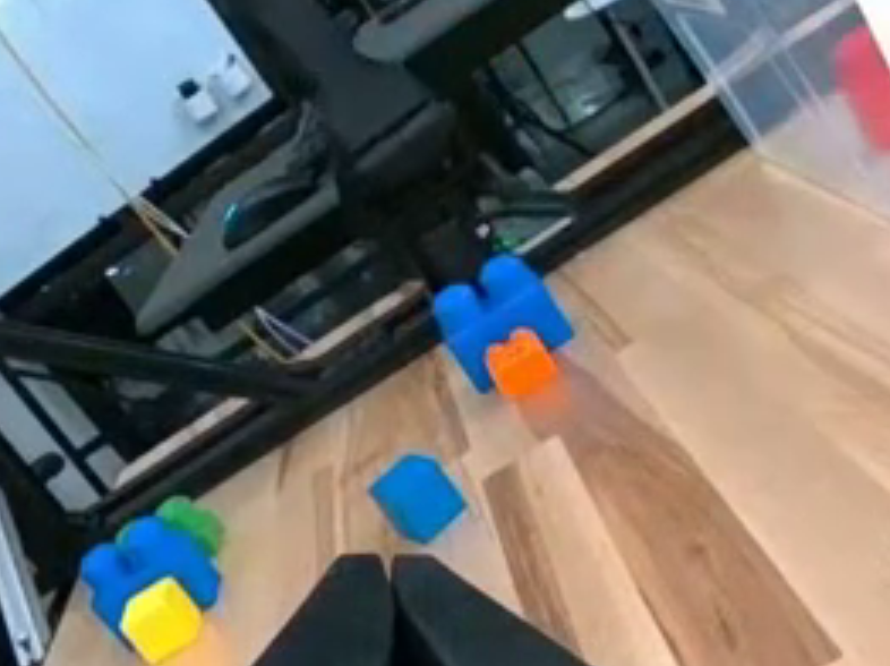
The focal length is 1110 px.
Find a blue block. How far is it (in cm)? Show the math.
Position in the image: (480, 317)
Endpoints: (449, 349), (548, 289)
Apparent size = sqrt((548 - 449)^2 + (349 - 289)^2) = 116 px
True size ≈ 6.5 cm
Depth = focal length * true size / apparent size = 1110 * 6.5 / 116 = 62.2 cm
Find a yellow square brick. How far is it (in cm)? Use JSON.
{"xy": [161, 616], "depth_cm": 59.7}
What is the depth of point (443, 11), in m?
1.112
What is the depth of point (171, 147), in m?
3.393
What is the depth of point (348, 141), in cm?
69.0
